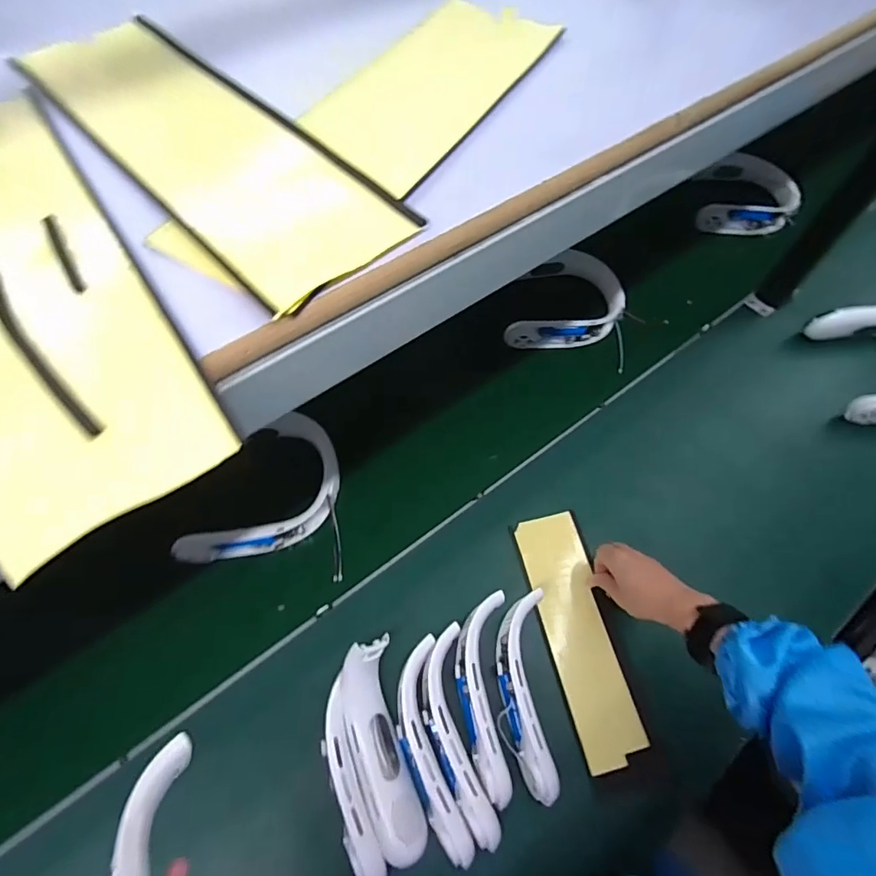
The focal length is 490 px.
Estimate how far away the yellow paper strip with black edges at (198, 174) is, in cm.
26.8
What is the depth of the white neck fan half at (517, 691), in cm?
53.0
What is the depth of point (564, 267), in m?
0.780
